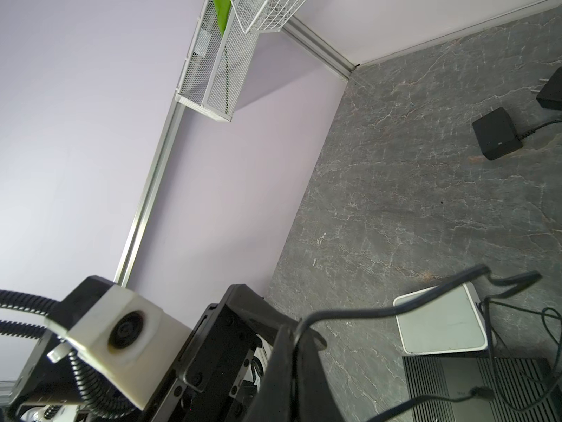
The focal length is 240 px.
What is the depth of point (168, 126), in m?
0.547
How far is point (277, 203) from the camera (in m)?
0.727
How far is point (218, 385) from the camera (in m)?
0.170
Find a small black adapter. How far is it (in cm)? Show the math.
Position in the image: (499, 141)
Endpoints: (487, 114), (505, 154)
Size in the image = sqrt((505 - 487)^2 + (154 - 114)^2) = 44 px
Actual size ≈ 5.4 cm
Distance = focal length * actual size / size in the image = 240 * 5.4 / 44 = 29.5 cm
